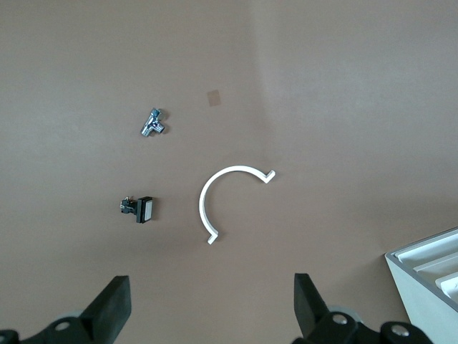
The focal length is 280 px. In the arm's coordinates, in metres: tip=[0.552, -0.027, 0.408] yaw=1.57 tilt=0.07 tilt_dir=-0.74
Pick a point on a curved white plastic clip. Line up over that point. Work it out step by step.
Curved white plastic clip: at (234, 168)
Where the gripper would land: (235, 177)
Gap right in the image ≈ -0.002 m
Gap up in the image ≈ 0.021 m
Image right, in the arm's axes = (cos(yaw), sin(yaw)) = (cos(1.57), sin(1.57)) = (0.001, 1.000)
Image up, in the arm's axes = (-sin(yaw), cos(yaw)) = (-1.000, 0.001)
Move = gap right × image right + gap up × image up = -0.002 × (0.001, 1.000) + 0.021 × (-1.000, 0.001) = (-0.021, -0.002) m
New position = tip + move = (0.552, -0.027) + (-0.021, -0.002) = (0.531, -0.029) m
Distance to move = √((-0.021)² + (-0.002)²) = 0.021 m
Lined up to begin with (within 0.02 m)? 0.021 ≥ 0.02, so no
